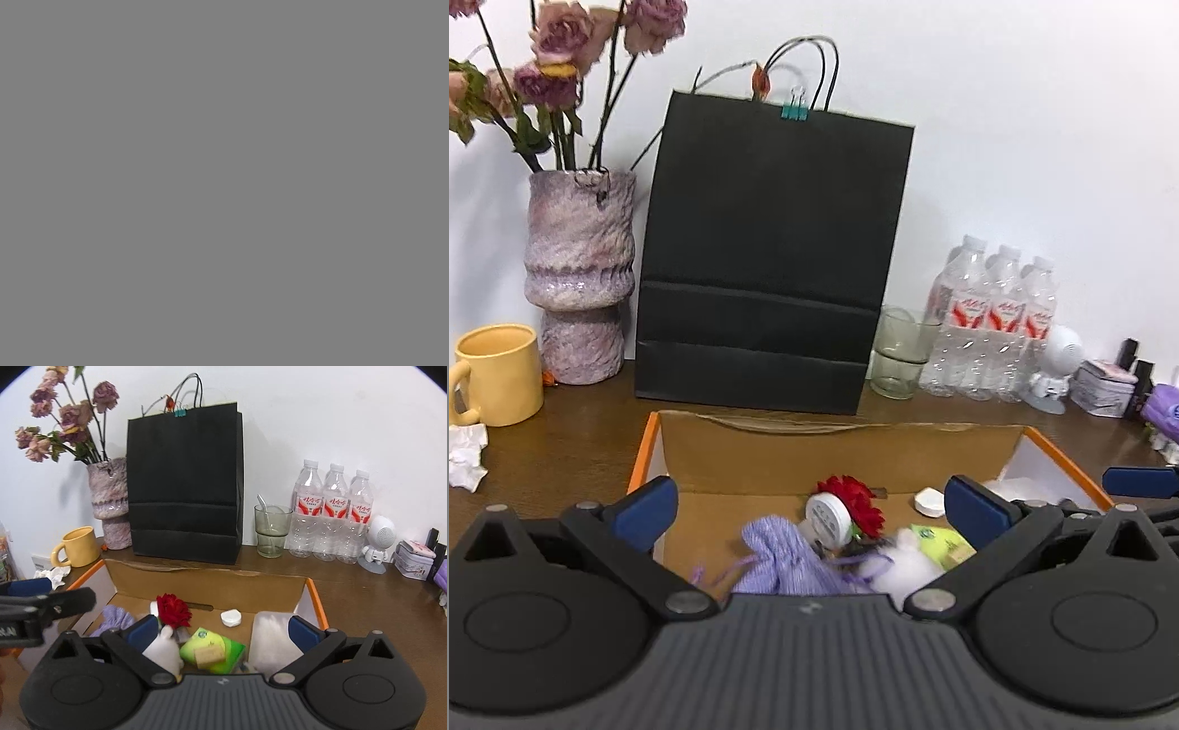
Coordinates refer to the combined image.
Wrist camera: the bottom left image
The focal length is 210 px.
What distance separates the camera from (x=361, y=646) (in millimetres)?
67

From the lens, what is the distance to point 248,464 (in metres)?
0.45

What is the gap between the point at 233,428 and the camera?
0.31 m

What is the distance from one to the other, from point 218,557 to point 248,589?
16.7cm

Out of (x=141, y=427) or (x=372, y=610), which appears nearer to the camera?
(x=372, y=610)

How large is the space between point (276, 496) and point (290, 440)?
0.469 feet

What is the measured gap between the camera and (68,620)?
22.8cm

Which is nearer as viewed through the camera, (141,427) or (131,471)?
(141,427)

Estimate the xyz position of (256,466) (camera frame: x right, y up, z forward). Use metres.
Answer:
(0.074, 0.236, 0.443)

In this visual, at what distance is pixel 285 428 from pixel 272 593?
37.0 cm

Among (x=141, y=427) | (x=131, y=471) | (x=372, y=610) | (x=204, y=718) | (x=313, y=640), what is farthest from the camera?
(x=131, y=471)

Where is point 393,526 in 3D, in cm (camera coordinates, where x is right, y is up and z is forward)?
(40.2, 9.5, 36.4)

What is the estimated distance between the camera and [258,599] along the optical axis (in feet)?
0.98

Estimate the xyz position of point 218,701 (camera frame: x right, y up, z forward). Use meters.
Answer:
(-0.002, -0.035, 0.046)

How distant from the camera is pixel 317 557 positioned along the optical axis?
47.5 centimetres

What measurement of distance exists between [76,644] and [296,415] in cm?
52.6

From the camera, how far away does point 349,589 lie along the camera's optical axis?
363mm

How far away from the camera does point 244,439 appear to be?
41.5cm

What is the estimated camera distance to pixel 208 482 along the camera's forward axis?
1.227 feet

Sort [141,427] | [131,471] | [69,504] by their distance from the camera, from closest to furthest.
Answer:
[141,427]
[131,471]
[69,504]

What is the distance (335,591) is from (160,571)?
0.32m

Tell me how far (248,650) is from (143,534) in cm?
35.2

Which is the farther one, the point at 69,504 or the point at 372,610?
the point at 69,504
